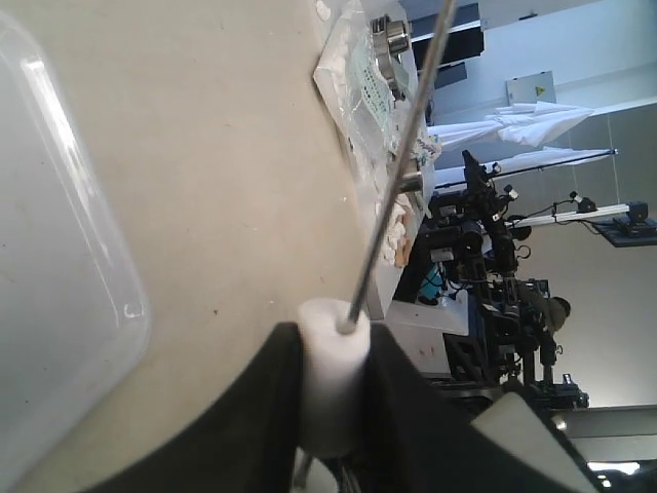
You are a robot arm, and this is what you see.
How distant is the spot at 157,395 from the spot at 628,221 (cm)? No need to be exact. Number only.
162
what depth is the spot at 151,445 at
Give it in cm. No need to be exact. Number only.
30
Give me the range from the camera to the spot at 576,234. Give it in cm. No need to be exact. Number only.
502
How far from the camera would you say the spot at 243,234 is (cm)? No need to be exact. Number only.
45
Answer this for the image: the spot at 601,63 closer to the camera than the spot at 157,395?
Nope
